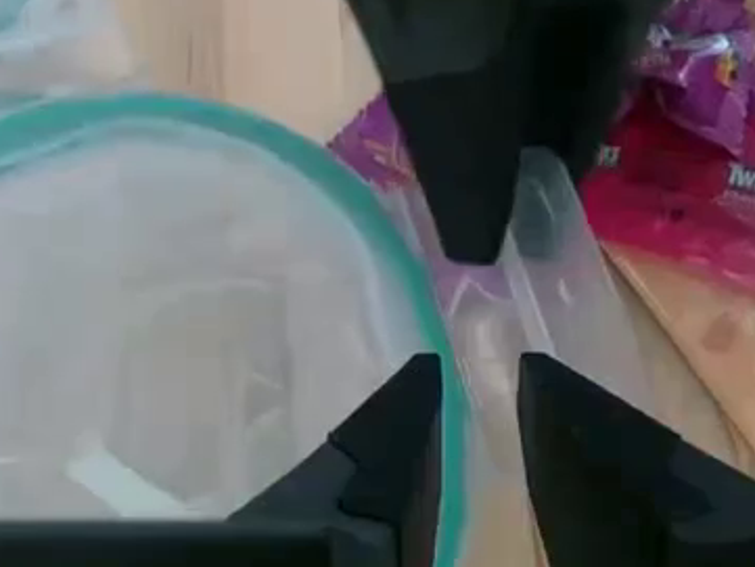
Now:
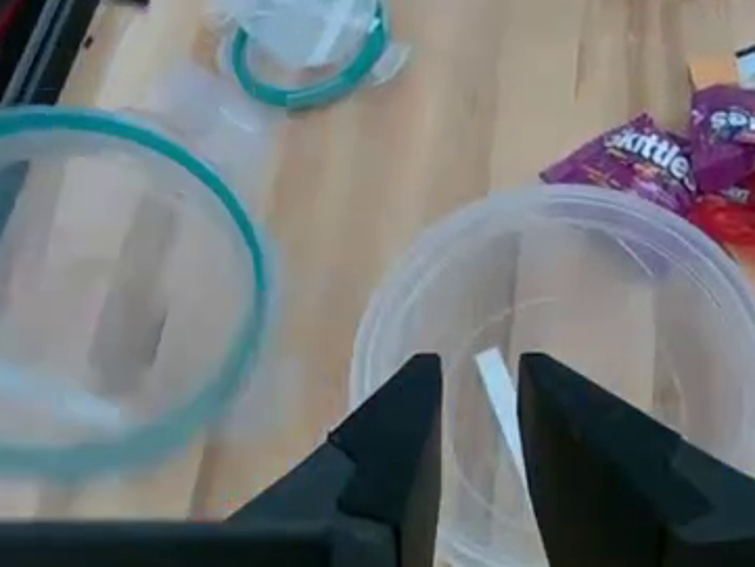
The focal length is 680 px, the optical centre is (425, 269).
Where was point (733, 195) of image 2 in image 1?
[599, 158]
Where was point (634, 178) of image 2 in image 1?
hidden
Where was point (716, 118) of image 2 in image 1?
hidden
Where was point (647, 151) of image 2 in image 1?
hidden
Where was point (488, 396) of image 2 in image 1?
hidden
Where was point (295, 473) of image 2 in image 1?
on the gripper
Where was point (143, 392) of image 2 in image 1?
out of view
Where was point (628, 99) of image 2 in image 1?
hidden
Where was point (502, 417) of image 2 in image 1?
out of view
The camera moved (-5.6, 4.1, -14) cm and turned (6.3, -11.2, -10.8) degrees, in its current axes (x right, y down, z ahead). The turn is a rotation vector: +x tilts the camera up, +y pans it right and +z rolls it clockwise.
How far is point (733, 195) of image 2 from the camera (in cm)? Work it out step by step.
Same point in image 1: (599, 158)
Lens distortion: small
Without the rotation = (599, 158) rotated by (-6.3, 11.2, 10.8) degrees = (759, 278)
Parallax in y = 278 - 195 = 83 px
Pixels from centre = 278 - 269 = 9 px
Depth = (focal length · move down - pixels from centre · move ahead) / parallax = (680 · 4.1 - 9 · (-14)) / 83 = (2788 - (-126)) / 83 = 2914 / 83 = 35.1 cm
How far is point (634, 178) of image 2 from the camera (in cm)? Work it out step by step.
Same point in image 1: hidden, so can't triangulate
Depth by eye ≈ 38.0 cm
